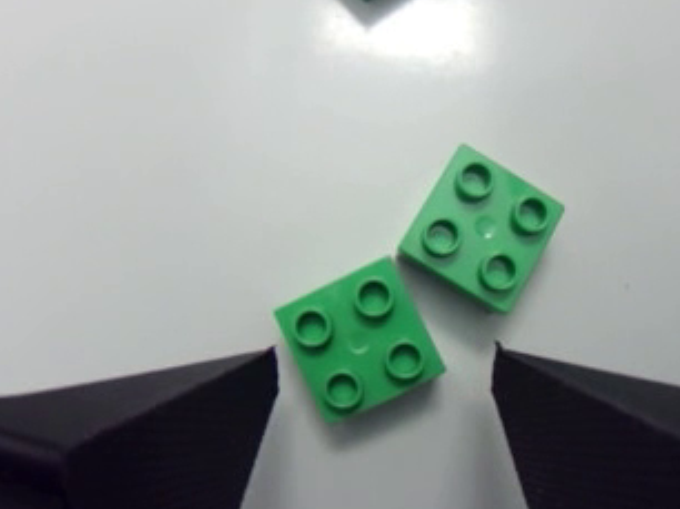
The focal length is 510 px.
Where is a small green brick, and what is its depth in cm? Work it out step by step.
Location: (485, 223)
Edge pixels: (430, 197), (537, 261)
Size in the image = √((537 - 430)² + (261 - 197)²) = 125 px
Actual size ≈ 3.0 cm
Distance from the camera = focal length × actual size / size in the image = 510 × 3.0 / 125 = 12.2 cm
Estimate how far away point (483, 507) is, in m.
0.13
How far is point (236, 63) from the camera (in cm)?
14.8
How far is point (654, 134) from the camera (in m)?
0.14
